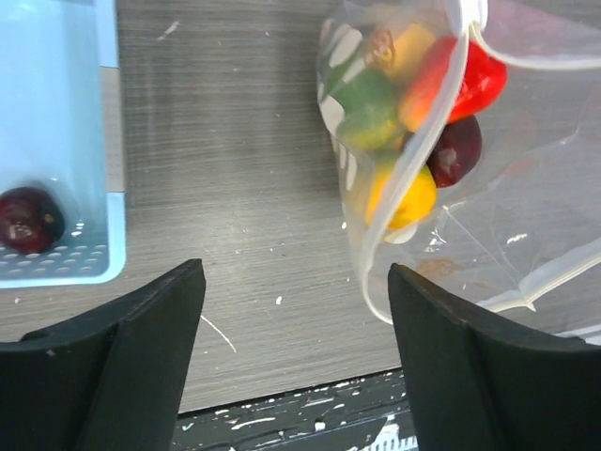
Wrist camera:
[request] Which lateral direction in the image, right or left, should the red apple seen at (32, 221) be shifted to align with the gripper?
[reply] right
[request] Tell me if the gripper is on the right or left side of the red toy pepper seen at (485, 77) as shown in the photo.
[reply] left
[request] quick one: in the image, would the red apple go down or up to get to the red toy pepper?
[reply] up
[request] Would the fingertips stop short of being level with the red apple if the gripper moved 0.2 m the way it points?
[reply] no
